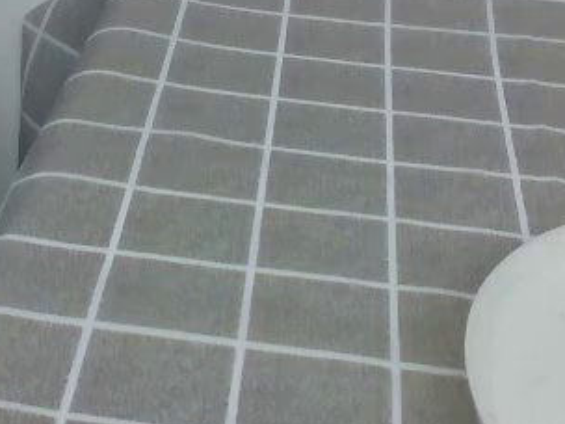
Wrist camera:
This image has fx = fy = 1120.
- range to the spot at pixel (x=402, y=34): 529 millimetres
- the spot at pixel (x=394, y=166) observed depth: 440 millimetres
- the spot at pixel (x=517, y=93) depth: 497 millimetres
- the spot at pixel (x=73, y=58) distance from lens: 580 millimetres
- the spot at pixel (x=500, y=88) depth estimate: 499 millimetres
